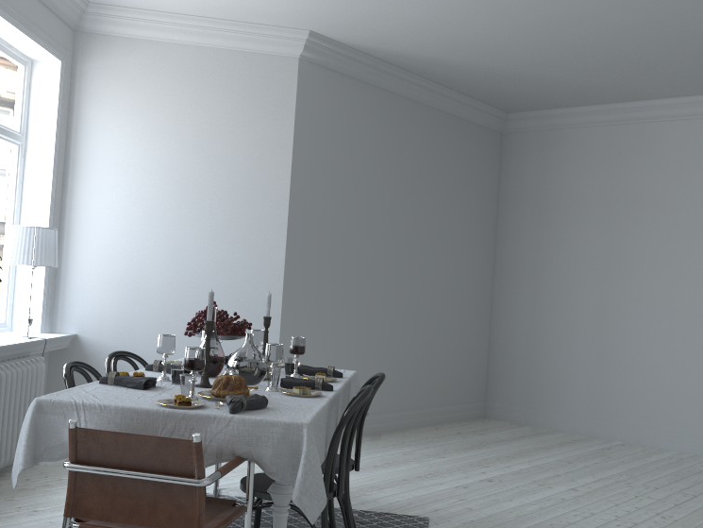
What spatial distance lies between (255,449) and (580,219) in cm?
649

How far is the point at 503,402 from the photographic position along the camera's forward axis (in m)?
9.19

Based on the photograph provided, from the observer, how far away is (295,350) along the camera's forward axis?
4354 mm

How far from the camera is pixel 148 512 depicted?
2.73 m

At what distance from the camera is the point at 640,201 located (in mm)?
8414

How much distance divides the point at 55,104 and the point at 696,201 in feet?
19.2

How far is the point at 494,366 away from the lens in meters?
9.29

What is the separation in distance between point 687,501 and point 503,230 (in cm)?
396

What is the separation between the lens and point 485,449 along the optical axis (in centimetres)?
740

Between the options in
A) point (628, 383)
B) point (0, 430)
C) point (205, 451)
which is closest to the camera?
point (205, 451)

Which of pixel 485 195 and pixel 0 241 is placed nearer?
pixel 0 241

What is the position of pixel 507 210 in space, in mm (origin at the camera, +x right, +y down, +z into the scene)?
(1714, -594, 9317)

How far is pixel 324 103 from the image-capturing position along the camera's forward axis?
702cm

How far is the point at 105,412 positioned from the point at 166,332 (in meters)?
3.48

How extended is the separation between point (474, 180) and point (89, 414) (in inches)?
256

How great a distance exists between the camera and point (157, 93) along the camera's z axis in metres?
6.49

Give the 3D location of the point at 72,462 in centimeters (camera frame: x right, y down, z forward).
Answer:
(-93, 66, 275)

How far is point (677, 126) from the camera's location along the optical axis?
824 centimetres

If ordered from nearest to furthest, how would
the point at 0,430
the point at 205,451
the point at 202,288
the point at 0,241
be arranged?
the point at 205,451 → the point at 0,430 → the point at 0,241 → the point at 202,288

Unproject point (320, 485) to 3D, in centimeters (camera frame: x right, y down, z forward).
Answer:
(-11, 78, 296)

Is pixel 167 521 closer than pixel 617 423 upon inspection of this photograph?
Yes

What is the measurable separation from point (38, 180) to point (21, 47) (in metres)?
0.96
